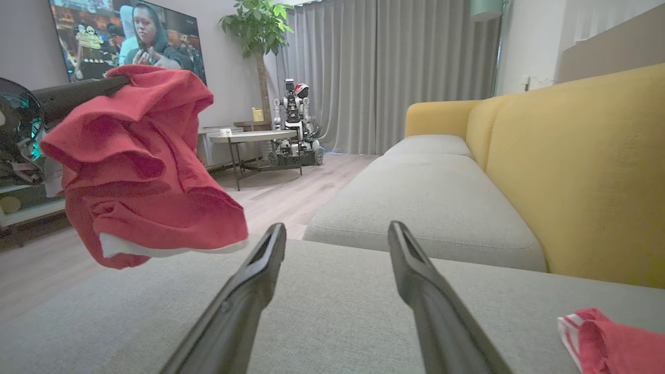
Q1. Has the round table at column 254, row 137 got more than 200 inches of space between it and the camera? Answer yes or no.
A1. no

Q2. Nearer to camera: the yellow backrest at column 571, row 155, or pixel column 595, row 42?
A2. the yellow backrest at column 571, row 155

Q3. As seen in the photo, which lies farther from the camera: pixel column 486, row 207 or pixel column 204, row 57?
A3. pixel column 204, row 57

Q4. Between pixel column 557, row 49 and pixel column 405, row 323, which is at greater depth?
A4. pixel column 557, row 49

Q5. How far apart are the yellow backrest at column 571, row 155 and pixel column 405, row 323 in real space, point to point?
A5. 20.3 inches

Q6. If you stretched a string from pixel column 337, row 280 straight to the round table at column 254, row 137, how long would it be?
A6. 78.8 inches

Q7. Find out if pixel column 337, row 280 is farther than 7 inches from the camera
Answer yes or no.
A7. yes

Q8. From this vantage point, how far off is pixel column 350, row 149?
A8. 158.6 inches

